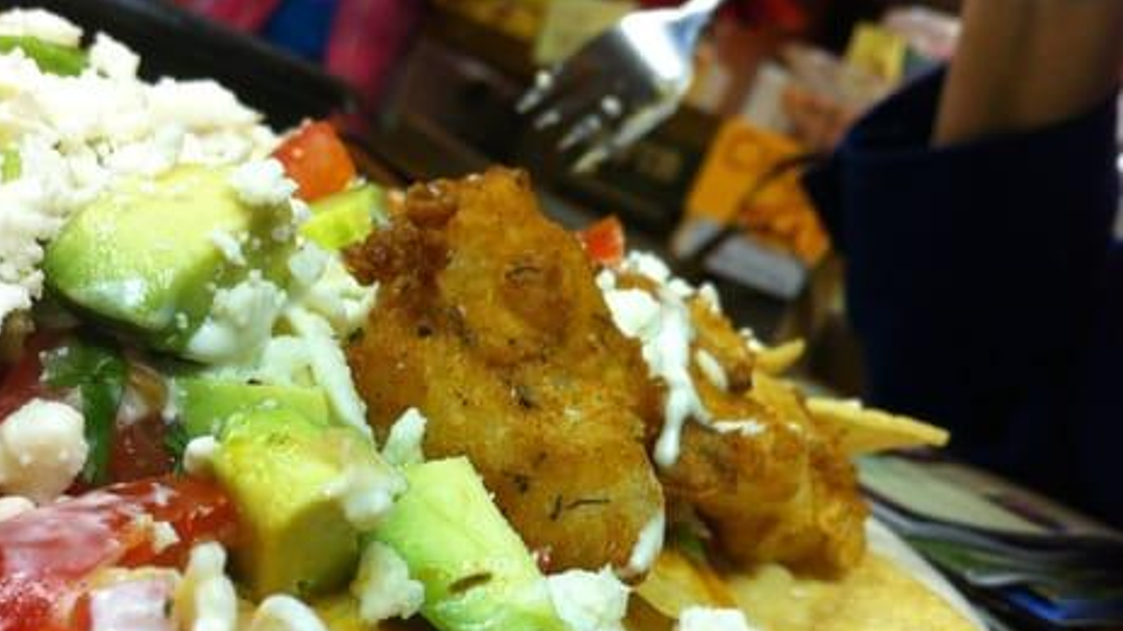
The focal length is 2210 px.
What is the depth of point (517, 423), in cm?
29.7
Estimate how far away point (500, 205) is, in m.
0.307
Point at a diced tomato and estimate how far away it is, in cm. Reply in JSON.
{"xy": [66, 556], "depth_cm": 25.4}
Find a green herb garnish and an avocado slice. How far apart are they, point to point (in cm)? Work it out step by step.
Green herb garnish: pixel (93, 391), depth ≈ 27.6 cm
Avocado slice: pixel (166, 253), depth ≈ 27.6 cm
Offset in the image plane ≈ 1.9 cm
Depth offset = 27.6 − 27.6 = 0.0 cm
Total distance = √(offset in the image plane² + depth offset²) = √(1.9² + 0.0²) = 1.9 cm
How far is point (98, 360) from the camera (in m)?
0.279
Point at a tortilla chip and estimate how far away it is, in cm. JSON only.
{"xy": [864, 627], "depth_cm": 33.3}
